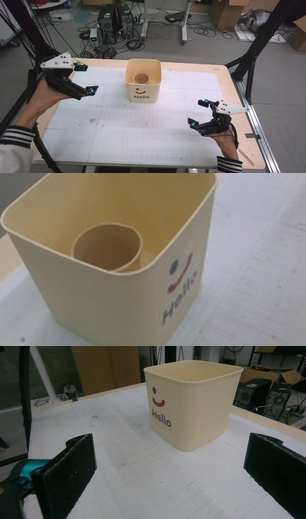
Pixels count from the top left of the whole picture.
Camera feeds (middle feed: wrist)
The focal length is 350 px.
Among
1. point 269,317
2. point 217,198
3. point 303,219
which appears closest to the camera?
point 269,317

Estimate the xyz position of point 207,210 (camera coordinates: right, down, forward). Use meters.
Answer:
(0.048, -0.042, 0.322)

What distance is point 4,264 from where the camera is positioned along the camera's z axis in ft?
1.599

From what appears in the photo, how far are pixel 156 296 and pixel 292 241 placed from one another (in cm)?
25.8

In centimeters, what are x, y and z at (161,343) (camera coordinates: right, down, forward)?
(0.8, 8.6, 35.6)

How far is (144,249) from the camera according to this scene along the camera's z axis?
46.1 centimetres

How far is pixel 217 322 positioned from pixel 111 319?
13.6 cm

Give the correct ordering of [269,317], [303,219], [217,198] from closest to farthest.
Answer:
1. [269,317]
2. [303,219]
3. [217,198]

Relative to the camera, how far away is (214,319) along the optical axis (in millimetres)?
391

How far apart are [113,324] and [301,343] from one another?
0.644 ft

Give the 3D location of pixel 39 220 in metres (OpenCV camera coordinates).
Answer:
(-0.115, -0.039, 0.349)

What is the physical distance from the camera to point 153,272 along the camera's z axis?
0.853 feet

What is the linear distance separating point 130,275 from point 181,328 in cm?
15.6

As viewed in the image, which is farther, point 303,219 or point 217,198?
point 217,198

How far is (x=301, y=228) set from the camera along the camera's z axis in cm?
48.8

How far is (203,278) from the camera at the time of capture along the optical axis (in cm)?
43.3

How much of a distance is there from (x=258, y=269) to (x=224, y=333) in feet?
0.347

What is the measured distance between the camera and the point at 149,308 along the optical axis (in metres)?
0.290

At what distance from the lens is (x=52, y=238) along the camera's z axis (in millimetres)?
375

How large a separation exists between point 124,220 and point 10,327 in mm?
189

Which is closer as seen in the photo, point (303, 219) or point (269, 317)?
point (269, 317)

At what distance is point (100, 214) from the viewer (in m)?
0.434
